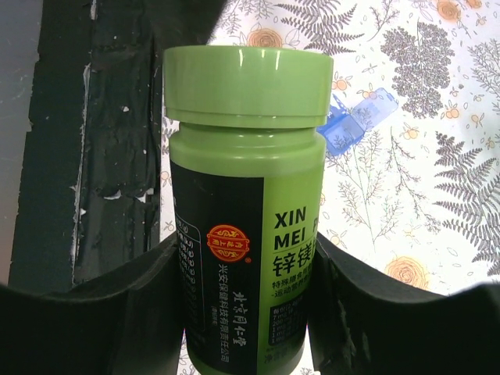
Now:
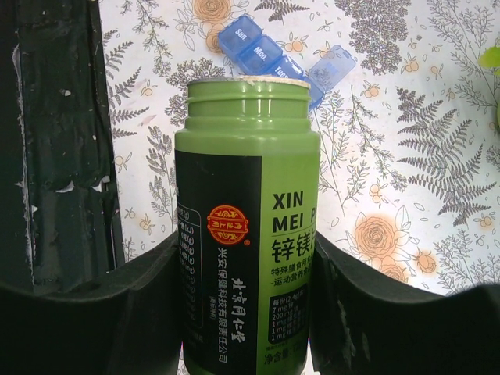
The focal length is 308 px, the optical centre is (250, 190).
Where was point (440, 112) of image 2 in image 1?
[478, 159]
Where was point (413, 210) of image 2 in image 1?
[446, 254]
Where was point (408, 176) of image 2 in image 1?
[442, 220]
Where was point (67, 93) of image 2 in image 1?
[126, 109]
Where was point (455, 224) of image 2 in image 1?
[489, 274]
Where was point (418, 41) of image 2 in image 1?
[460, 90]
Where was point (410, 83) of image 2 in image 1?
[450, 129]
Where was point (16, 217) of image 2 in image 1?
[65, 218]
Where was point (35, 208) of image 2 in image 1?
[83, 212]
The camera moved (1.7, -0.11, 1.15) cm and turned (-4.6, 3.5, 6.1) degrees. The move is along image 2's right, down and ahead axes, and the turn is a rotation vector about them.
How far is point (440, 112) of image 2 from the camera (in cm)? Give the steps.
Match in image 1: (478, 159)
Lens distortion: small
With the camera's turn undone = (478, 159) rotated by (4.6, -3.5, -6.1) degrees = (447, 113)
Shift in x = 447 − 440 = 7 px, too small to triangulate
Depth ≈ 32.9 cm
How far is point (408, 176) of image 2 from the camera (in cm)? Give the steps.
Match in image 1: (442, 220)
Lens distortion: small
With the camera's turn undone = (442, 220) rotated by (4.6, -3.5, -6.1) degrees = (417, 176)
Shift in x = 417 − 408 = 9 px, too small to triangulate
Depth ≈ 31.1 cm
